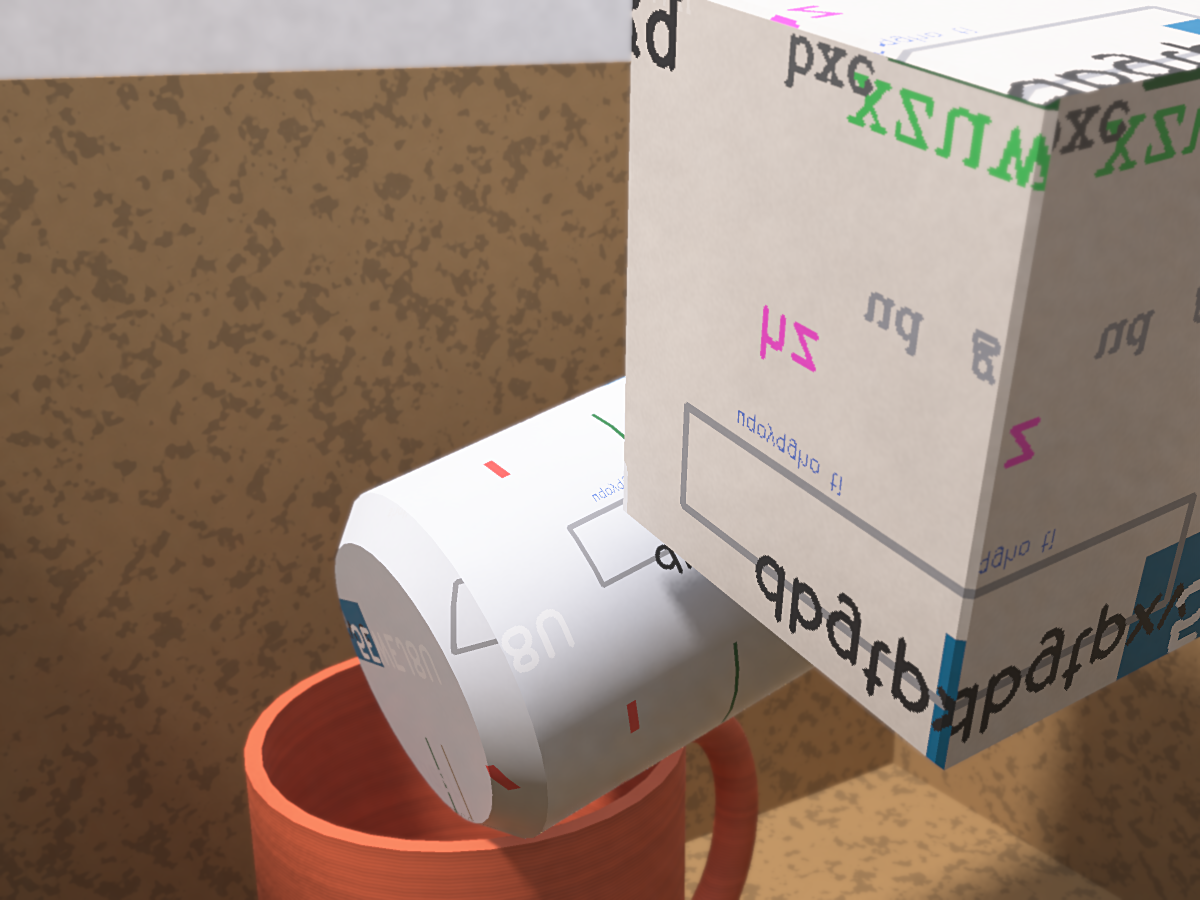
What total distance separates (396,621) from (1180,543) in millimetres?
113

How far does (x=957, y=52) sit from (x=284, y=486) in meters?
0.209

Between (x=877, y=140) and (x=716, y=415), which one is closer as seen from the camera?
(x=877, y=140)

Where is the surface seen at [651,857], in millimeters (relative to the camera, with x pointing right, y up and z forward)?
(9, -71, 242)

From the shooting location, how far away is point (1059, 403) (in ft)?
0.448

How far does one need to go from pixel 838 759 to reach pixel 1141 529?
285 millimetres

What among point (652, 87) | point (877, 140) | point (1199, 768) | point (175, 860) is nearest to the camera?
point (877, 140)

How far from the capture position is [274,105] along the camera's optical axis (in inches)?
11.23

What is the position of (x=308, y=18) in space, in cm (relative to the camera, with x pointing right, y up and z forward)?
(-49.7, 73.5, 237.2)

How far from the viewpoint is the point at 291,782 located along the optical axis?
27.4 cm

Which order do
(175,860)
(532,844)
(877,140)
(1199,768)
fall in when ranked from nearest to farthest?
(877,140), (532,844), (175,860), (1199,768)

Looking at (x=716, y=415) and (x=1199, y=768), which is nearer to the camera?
(x=716, y=415)

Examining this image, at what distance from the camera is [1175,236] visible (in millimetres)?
135

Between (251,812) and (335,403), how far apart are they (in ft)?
0.317

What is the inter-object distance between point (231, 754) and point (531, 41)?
85.06 inches

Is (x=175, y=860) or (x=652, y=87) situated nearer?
(x=652, y=87)

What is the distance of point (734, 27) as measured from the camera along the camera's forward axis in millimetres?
150

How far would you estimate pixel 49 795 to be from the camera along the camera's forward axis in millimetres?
295

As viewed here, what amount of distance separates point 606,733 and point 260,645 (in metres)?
0.131

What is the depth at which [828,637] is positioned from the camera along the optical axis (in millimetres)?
165

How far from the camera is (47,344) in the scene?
0.273 metres

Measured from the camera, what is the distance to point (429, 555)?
0.203 metres

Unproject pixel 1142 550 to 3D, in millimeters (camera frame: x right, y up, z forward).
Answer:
(62, -11, 159)
